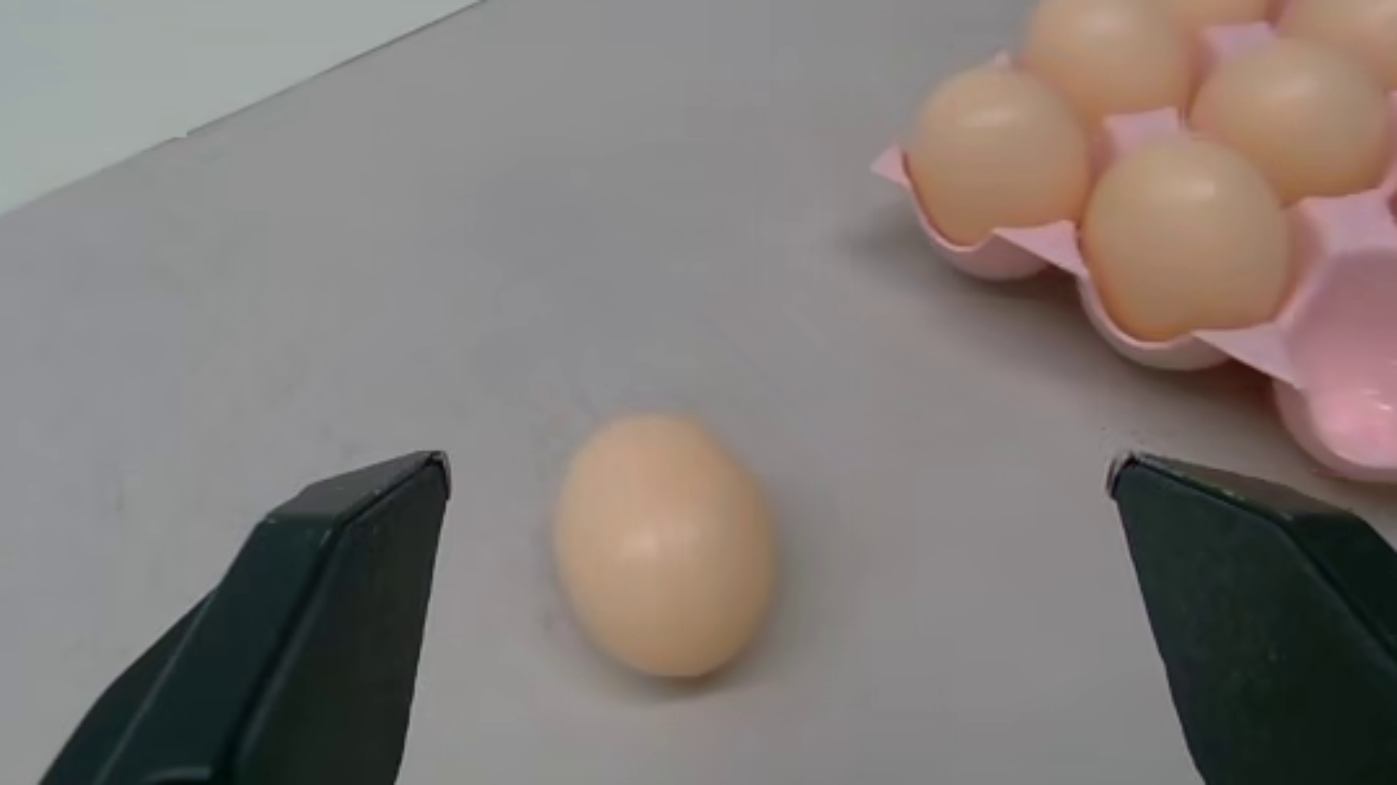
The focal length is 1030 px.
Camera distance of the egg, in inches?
6.4

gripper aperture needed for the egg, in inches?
1.5

